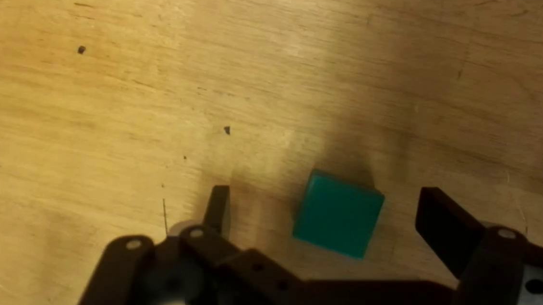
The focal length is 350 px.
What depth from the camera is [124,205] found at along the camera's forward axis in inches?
7.69

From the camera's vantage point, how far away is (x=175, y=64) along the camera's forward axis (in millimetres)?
187

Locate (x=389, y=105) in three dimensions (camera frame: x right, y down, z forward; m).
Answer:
(0.059, -0.024, 0.179)

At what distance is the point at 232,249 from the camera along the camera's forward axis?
10.4 cm

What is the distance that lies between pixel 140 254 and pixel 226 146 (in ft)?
0.31

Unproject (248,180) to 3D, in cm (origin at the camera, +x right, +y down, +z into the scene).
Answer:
(-1.2, 1.5, 18.8)

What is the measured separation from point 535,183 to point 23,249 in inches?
10.98

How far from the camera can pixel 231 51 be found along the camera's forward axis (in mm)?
184

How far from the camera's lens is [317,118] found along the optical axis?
7.20 inches

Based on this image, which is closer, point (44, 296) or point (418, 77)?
point (418, 77)

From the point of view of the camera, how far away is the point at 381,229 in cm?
18.4

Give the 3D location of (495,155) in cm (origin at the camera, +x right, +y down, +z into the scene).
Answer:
(11.0, 0.2, 17.7)

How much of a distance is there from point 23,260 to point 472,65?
0.27 meters

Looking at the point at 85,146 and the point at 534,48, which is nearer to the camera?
the point at 534,48

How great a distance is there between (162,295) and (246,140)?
0.308ft

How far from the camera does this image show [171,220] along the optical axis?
193mm

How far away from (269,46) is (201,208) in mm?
94

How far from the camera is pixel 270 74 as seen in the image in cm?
18.3

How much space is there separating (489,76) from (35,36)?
9.42 inches

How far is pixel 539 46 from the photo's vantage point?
0.563 feet

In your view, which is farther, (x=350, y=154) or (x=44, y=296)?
(x=44, y=296)
